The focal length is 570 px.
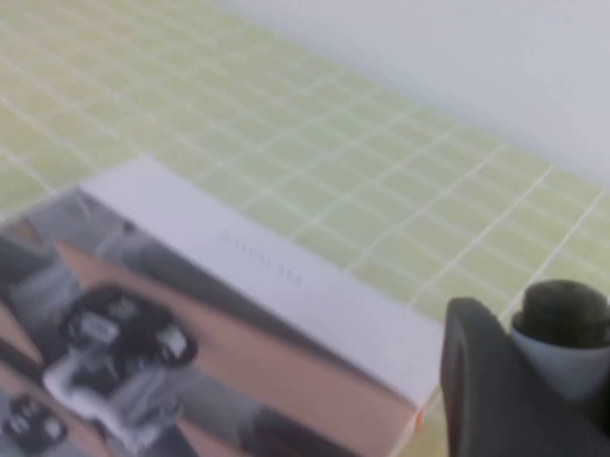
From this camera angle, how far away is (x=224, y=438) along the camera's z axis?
216 mm

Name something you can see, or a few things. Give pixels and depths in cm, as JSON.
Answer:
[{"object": "pen", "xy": [562, 319], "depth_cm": 9.8}]

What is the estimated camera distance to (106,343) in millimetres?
243

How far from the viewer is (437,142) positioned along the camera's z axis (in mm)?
552

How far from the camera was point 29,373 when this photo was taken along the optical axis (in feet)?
0.747

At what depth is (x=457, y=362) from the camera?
0.101 metres

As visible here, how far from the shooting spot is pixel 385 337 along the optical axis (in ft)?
0.863

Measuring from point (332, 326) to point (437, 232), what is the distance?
20.6cm

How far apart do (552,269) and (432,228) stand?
0.091m

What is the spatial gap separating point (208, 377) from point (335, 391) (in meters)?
0.053

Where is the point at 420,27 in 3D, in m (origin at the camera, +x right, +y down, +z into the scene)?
(0.125, -0.211, 0.588)

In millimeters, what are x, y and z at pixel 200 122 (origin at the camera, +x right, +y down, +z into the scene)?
(-86, -101, 515)

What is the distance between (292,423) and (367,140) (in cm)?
35.6

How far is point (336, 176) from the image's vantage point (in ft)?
1.579

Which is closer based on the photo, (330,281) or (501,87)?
(330,281)

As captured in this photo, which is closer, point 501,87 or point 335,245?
point 335,245

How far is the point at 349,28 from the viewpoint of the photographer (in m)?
0.644
